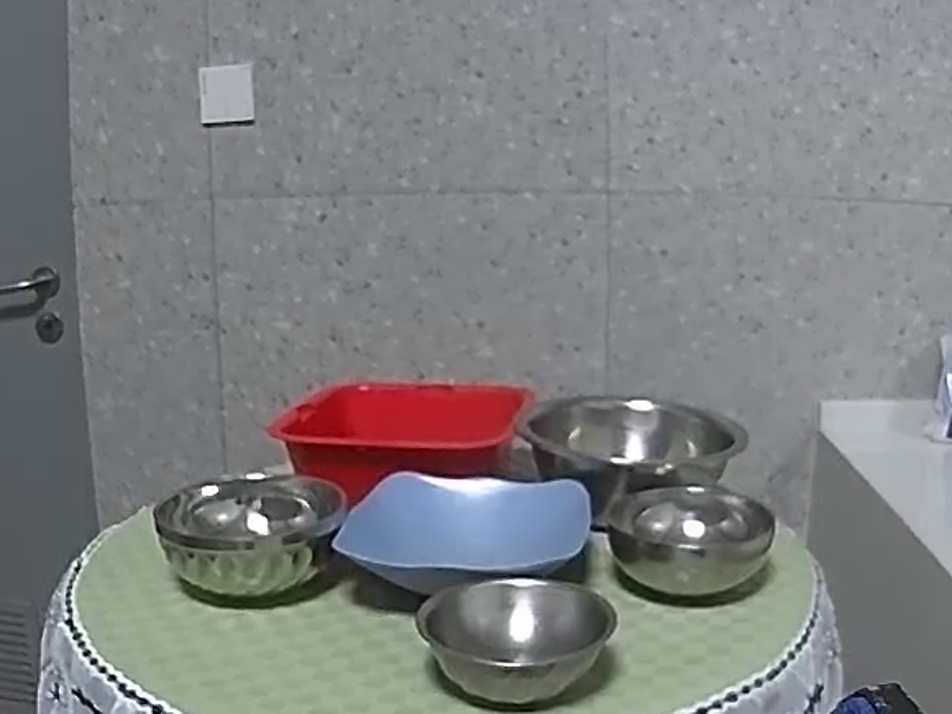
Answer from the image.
Which half of the photo, left or right, would you crop off to get rid of the small steel bowl at (x=238, y=537)? Format: JSON
Answer: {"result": "left"}
If the camera had to dodge the small steel bowl at (x=238, y=537), which way should it dodge, left or right? Format: JSON
Answer: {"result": "right"}
